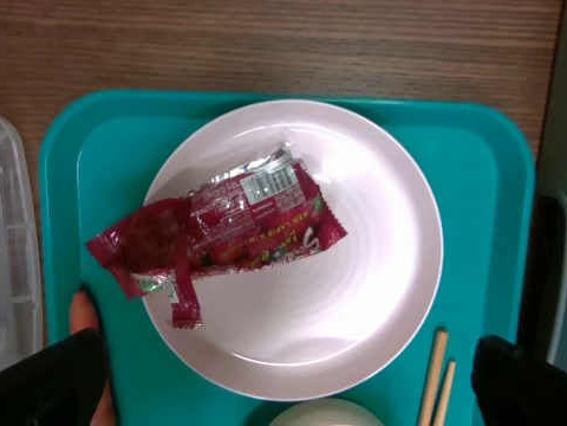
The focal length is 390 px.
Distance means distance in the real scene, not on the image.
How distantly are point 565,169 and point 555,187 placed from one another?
0.49 inches

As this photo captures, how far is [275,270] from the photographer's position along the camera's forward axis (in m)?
0.25

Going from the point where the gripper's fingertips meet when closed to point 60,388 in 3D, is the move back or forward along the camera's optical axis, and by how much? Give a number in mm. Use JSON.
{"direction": "back", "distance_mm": 17}

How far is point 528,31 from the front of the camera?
24.2 cm

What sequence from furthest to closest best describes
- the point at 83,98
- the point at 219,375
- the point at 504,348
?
1. the point at 219,375
2. the point at 83,98
3. the point at 504,348

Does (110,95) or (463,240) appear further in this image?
(463,240)

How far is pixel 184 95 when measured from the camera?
22.2 centimetres

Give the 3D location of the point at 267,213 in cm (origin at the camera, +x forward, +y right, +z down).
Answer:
(22.2, -0.9, 0.0)

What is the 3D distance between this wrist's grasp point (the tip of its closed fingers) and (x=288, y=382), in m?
0.17

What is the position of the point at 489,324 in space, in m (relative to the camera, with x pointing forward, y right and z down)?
(0.262, 0.143, 0.078)

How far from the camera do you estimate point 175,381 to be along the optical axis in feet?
0.86

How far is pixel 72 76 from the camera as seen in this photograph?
0.23 m

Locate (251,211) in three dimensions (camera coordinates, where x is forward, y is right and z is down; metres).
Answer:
(0.222, -0.018, -0.001)

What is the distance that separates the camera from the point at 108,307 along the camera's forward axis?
0.828 ft

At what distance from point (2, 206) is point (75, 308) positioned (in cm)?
7.7

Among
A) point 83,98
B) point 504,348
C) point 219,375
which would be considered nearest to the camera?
point 504,348

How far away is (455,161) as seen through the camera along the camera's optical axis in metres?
0.25

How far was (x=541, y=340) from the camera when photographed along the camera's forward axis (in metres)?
0.24

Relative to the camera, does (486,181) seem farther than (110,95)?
Yes

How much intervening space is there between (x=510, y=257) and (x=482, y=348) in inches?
7.38

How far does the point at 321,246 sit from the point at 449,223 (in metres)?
0.10

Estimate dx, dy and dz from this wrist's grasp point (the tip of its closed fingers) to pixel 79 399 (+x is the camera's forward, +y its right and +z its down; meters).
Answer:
(-0.011, -0.046, 0.007)

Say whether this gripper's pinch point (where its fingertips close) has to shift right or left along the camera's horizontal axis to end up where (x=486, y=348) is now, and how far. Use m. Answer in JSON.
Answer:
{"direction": "right", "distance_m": 0.047}

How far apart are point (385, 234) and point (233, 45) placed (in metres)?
0.15

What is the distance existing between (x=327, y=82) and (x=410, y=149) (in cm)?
6.8

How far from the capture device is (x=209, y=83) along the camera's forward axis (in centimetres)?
23.8

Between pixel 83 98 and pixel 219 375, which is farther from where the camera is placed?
pixel 219 375
